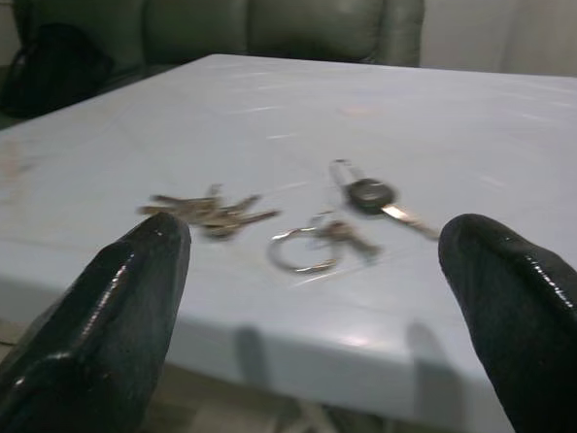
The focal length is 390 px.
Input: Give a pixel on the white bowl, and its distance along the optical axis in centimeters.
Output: white bowl not visible
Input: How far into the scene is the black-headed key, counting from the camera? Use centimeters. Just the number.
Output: 28.3
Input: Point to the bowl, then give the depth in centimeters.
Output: not visible
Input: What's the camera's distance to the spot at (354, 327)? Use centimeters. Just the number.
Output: 18.5
